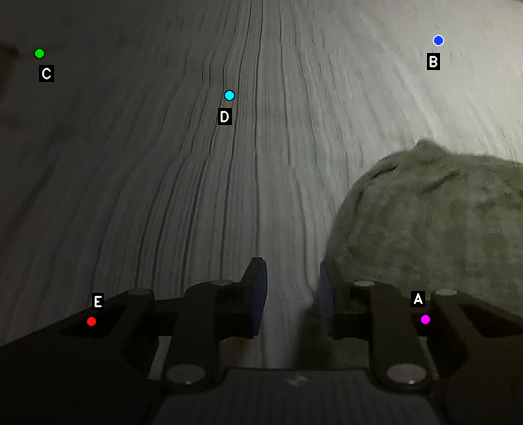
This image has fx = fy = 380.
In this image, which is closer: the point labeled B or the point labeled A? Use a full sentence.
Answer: Between the point labeled B and the point labeled A, the one that comes first in depth is the point labeled A.
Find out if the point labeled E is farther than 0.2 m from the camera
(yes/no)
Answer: No.
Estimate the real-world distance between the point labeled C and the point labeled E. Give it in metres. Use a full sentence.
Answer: The 3D distance between the point labeled C and the point labeled E comes to 0.452 m.
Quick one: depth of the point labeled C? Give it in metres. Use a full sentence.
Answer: The camera sees the point labeled C at a depth of 0.392 m.
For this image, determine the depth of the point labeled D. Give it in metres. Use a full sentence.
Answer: The point labeled D appears at a camera distance of 0.374 m.
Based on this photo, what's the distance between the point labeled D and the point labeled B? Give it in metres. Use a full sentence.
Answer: A string stretched from the point labeled D to the point labeled B would measure 0.459 m.
